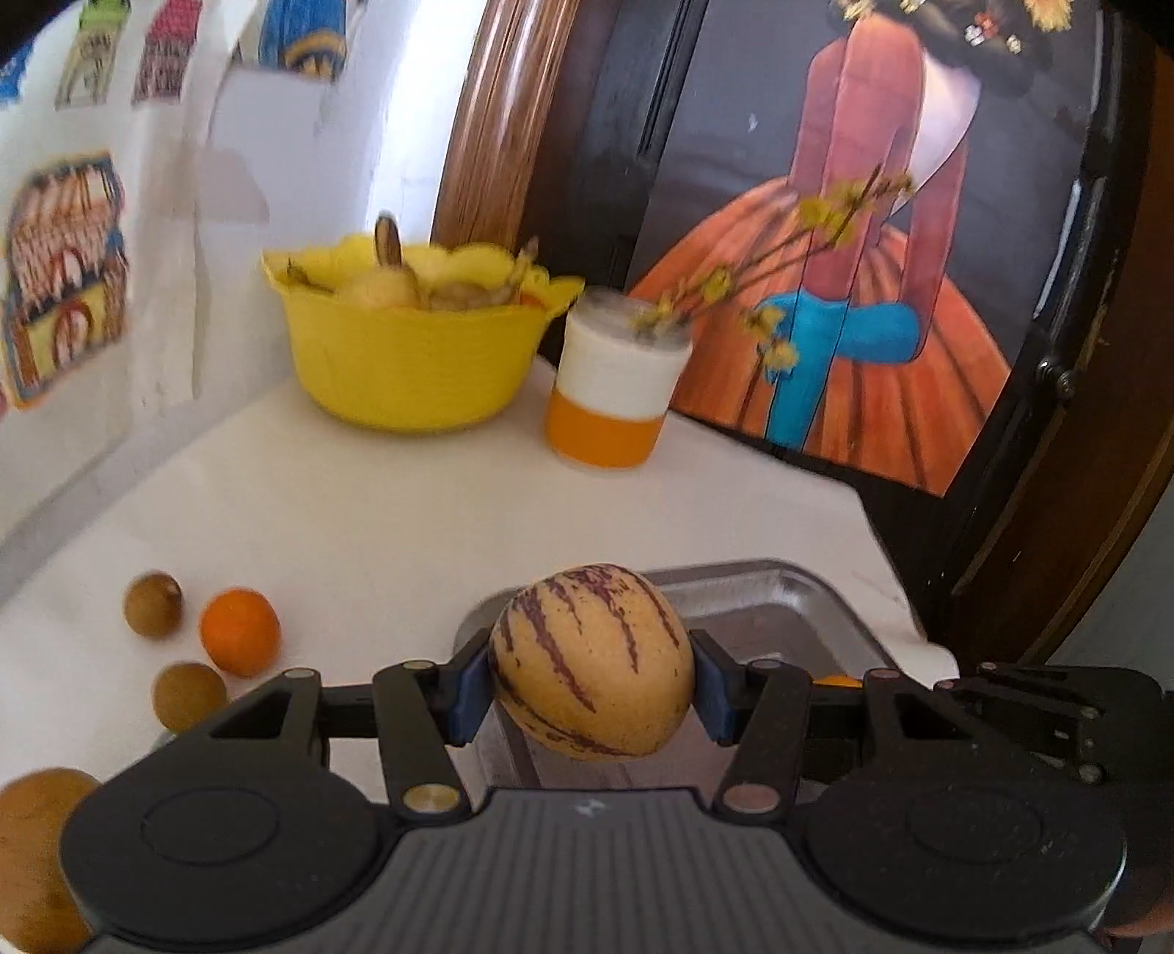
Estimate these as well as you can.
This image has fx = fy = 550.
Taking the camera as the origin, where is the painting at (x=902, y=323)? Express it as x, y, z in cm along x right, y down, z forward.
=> (42.0, -25.1, 61.7)
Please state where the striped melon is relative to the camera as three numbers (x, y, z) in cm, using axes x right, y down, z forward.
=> (-0.1, 3.1, 11.6)
